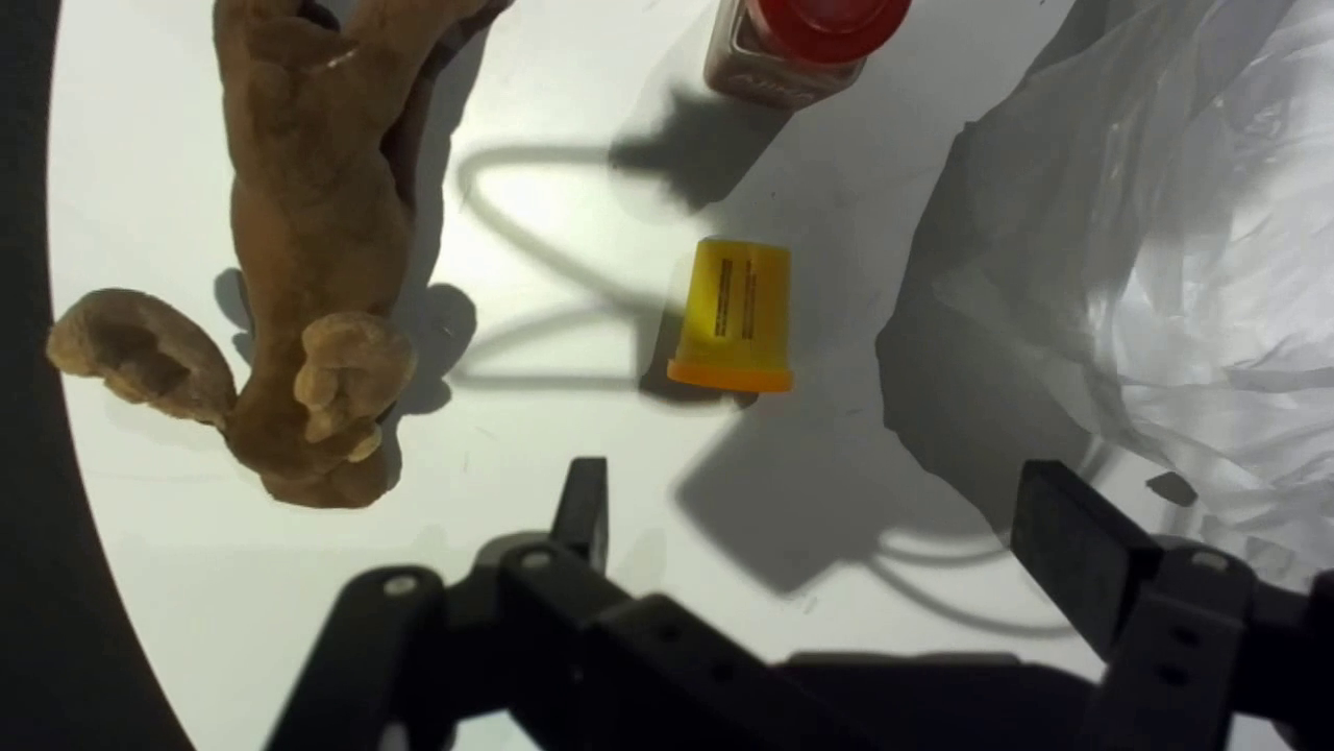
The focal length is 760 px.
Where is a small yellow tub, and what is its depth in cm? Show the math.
Location: (739, 312)
Edge pixels: (728, 389), (746, 242)
Size in pixels = sqrt((746 - 728)**2 + (389 - 242)**2) = 148 px
Real size ~ 5.9 cm
Depth = focal length * real size / size in pixels = 760 * 5.9 / 148 = 30.3 cm
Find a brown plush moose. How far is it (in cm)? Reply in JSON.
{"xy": [318, 197], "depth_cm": 23.1}
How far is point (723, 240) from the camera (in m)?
0.307
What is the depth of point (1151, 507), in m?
0.369
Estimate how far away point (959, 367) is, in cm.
34.4
